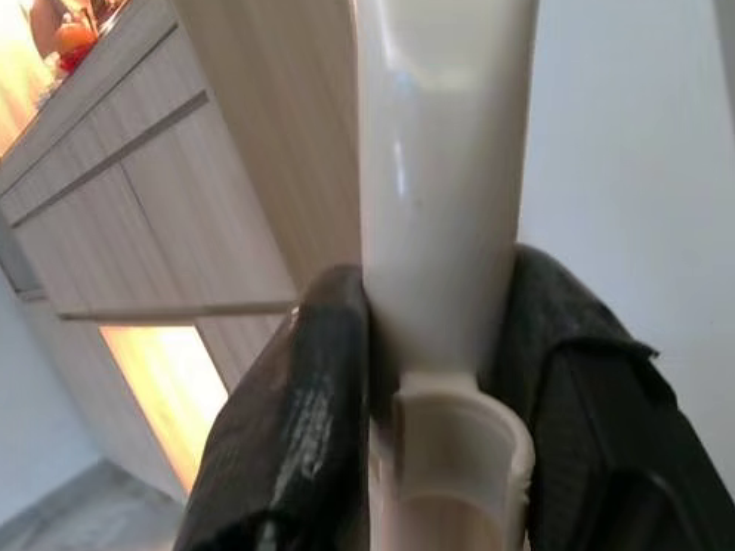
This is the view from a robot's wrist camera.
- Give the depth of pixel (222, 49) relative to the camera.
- 31.8 inches
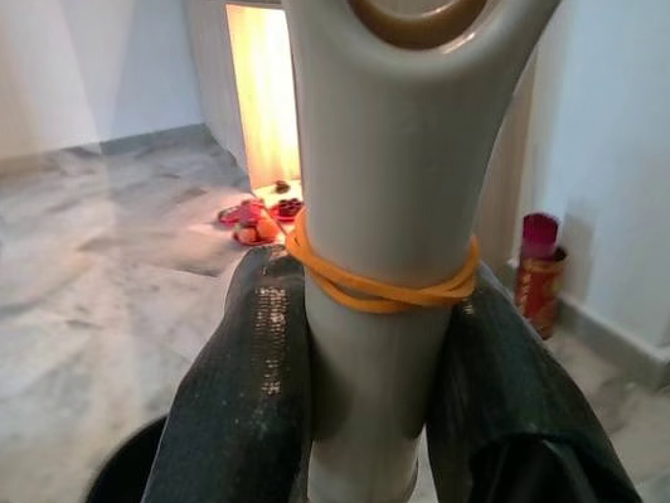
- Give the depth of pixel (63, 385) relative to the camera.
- 46.6 inches
